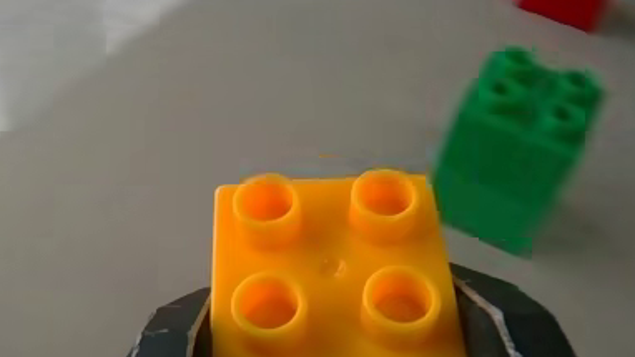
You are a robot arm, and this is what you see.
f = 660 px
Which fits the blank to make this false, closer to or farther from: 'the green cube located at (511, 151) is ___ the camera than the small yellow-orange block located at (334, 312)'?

closer to

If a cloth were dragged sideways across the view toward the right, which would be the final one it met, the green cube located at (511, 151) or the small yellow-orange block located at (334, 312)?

the green cube

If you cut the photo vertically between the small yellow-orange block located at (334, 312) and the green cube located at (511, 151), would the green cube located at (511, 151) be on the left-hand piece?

no

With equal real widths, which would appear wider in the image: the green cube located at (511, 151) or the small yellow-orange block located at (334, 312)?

the small yellow-orange block

